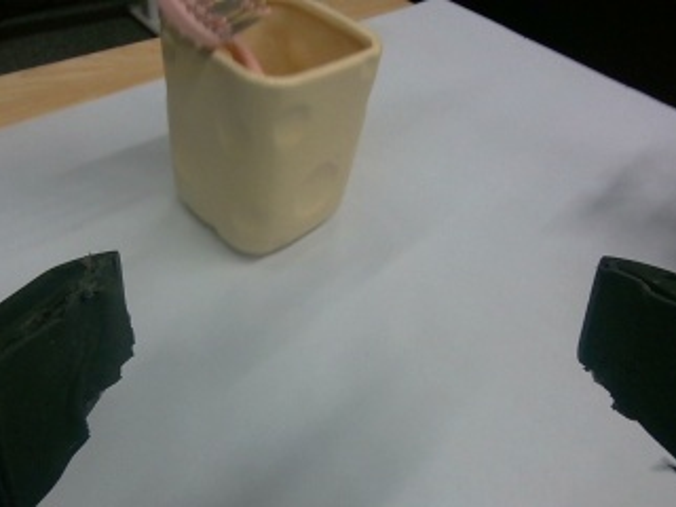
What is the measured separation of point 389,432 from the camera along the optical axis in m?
0.21

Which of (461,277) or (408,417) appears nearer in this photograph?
(408,417)

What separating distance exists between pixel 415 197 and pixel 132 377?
0.697ft

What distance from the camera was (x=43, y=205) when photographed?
254 millimetres

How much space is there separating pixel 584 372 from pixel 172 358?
0.21 meters

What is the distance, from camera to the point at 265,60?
25.8cm

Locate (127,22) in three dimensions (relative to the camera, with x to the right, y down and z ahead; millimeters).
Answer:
(-783, -863, 1654)

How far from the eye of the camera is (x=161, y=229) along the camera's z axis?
26.0 centimetres

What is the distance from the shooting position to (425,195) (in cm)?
32.6

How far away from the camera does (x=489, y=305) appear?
271 mm

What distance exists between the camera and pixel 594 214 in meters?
0.35

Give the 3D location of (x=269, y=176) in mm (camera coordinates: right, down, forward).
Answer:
(-32, -35, 209)

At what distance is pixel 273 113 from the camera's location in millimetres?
184

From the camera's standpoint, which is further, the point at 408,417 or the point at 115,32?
the point at 115,32

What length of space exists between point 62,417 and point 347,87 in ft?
0.58

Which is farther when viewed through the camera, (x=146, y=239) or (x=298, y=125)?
(x=146, y=239)

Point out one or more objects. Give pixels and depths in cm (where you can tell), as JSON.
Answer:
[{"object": "cup", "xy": [271, 136], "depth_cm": 19.2}, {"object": "brush", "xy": [201, 17]}]

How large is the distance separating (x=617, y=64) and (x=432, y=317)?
31.57 inches
